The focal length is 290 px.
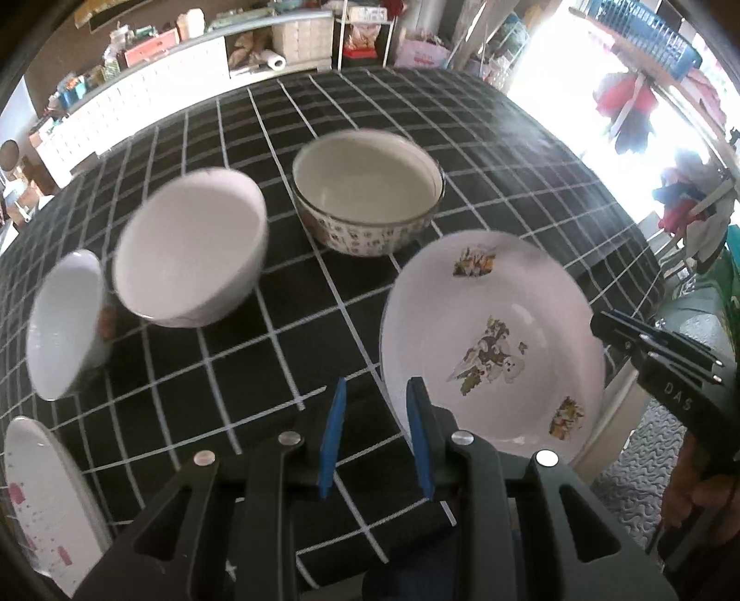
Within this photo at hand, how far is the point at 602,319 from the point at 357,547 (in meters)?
0.22

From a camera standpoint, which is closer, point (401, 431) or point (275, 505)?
point (275, 505)

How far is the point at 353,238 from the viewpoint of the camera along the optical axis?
0.16 meters

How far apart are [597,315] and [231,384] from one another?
25.0cm

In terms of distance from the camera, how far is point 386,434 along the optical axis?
162 millimetres

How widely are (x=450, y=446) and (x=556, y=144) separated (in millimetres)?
531

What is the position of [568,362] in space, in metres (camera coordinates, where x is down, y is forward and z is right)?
(0.041, 0.183, 0.154)

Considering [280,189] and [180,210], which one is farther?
[280,189]

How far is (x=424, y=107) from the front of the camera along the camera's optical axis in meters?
0.33

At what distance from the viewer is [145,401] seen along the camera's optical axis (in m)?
0.14

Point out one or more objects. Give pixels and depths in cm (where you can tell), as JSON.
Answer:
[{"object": "cloth", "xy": [485, 152], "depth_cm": 29.6}, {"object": "patterned bowl", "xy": [365, 185], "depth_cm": 19.5}, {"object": "pink-dotted plate", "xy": [37, 489]}, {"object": "small white bowl", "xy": [64, 323]}]

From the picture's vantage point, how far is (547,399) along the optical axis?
0.579 feet

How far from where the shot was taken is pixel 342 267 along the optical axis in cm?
20.5

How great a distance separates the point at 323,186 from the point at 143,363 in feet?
0.62

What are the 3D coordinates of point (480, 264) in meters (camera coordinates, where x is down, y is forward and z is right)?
(-0.034, 0.201, 0.080)

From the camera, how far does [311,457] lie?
7.2cm

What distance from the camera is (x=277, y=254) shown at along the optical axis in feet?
0.66

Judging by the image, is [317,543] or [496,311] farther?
[496,311]
